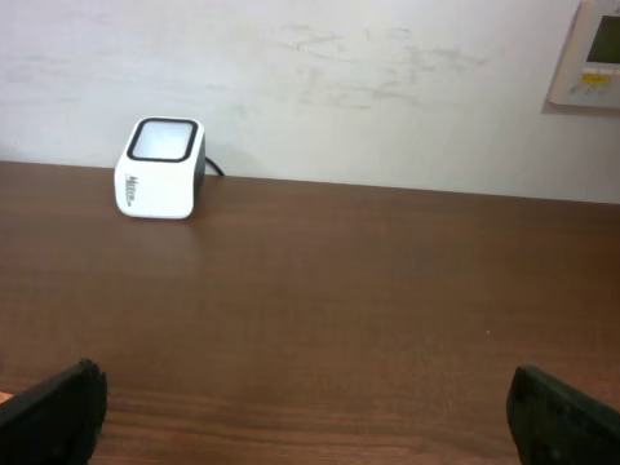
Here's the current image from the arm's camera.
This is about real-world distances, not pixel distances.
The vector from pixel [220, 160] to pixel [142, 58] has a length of 7 inches.
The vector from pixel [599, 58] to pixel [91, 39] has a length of 26 inches.
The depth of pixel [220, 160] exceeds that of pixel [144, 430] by 14 inches.
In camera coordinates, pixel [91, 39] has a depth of 21 inches.
